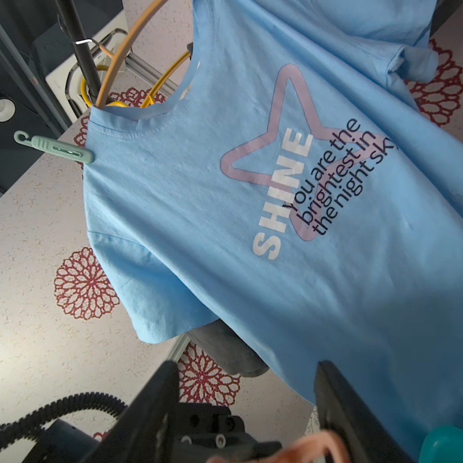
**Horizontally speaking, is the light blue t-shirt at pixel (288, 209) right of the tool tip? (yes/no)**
Yes.

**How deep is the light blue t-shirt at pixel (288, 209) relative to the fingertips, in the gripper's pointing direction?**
217 millimetres.

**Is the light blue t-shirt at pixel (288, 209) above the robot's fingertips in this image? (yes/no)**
Yes.

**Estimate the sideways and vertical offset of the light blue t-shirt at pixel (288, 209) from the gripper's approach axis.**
Right 45 millimetres; down 29 millimetres.

